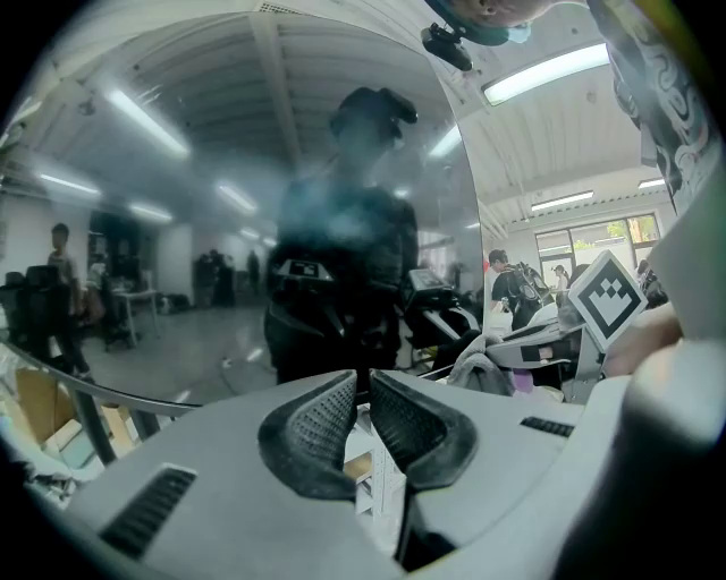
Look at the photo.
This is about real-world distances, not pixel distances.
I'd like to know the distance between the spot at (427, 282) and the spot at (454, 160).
195 mm.
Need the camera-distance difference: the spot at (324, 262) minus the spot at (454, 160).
-40 mm.
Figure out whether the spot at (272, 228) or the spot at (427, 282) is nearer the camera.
The spot at (272, 228).
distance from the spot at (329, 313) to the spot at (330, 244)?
69 mm.
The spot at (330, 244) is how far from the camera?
165 mm.
